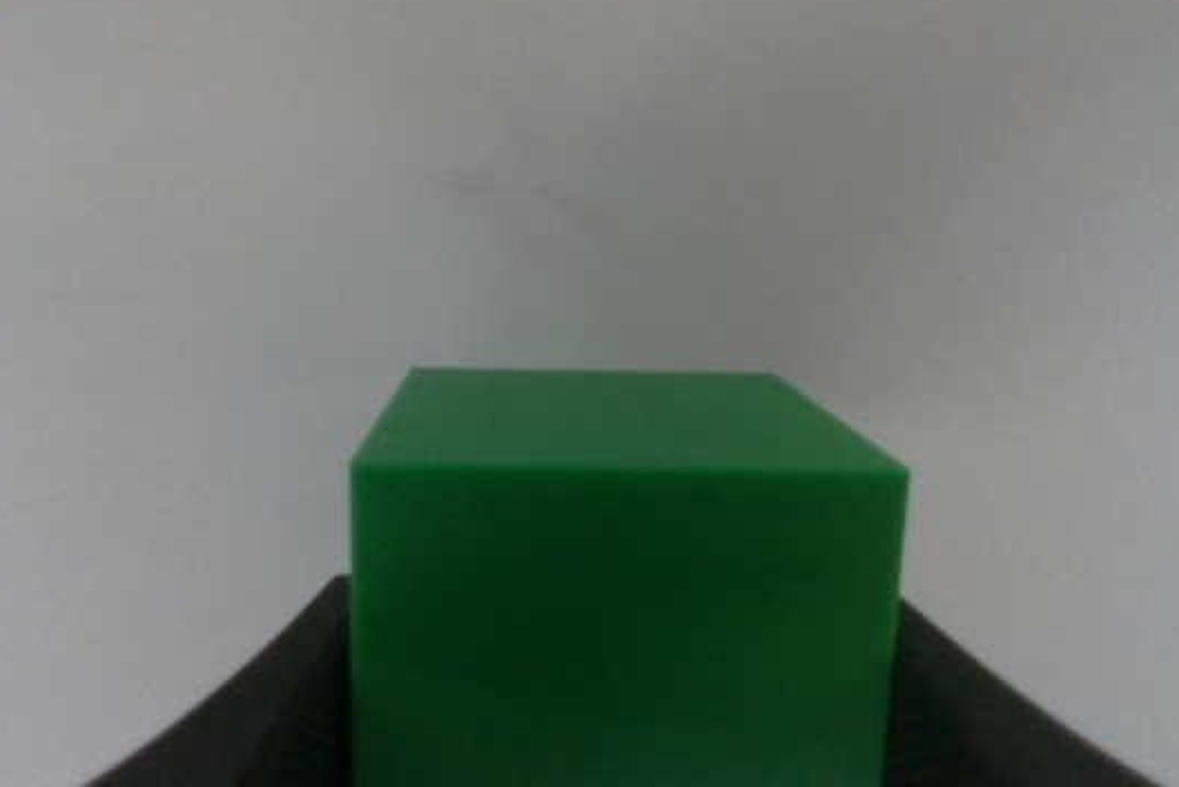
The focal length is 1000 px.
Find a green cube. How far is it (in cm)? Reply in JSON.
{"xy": [629, 527], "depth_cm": 9.5}
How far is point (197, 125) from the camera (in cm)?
17.2
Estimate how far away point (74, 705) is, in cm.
18.6
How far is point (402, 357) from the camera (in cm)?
17.8
